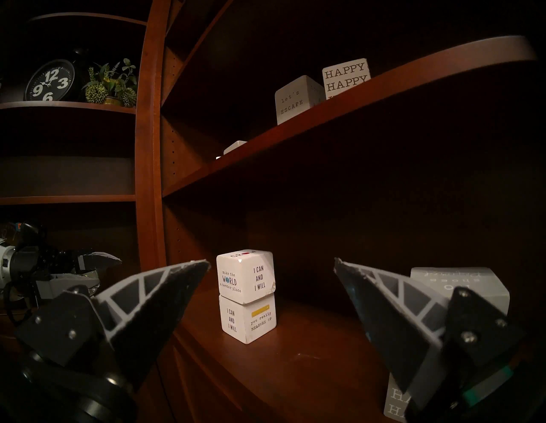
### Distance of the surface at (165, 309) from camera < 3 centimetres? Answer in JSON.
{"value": false}

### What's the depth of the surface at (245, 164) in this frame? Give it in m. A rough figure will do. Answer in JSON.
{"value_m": 0.27}

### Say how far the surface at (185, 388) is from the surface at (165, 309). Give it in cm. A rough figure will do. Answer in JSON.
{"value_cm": 62}

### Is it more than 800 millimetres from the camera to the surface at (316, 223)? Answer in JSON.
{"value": false}

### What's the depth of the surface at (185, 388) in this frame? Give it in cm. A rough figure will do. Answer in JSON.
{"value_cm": 47}

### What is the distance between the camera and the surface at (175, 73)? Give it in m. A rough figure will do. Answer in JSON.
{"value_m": 0.59}

